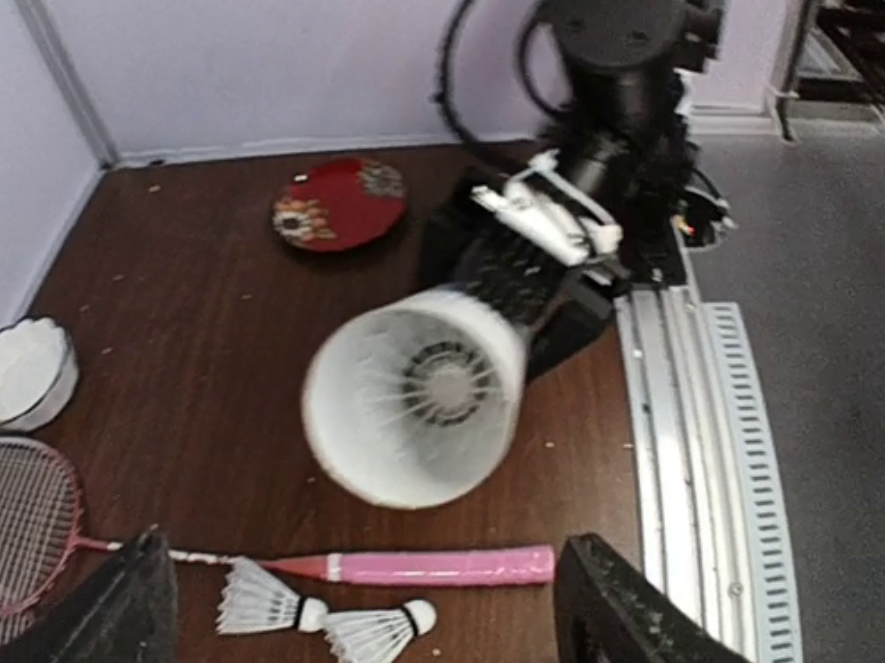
Q1. sideways + vertical offset from gripper axis to the shuttlecock near x=366, y=638
A1. Move 0.2 cm right and 29.6 cm down to align with the shuttlecock near x=366, y=638.

Q2. Determine the axial distance between the fingertips and the shuttlecock near x=366, y=638.
A2. About 15.5 cm along the axis.

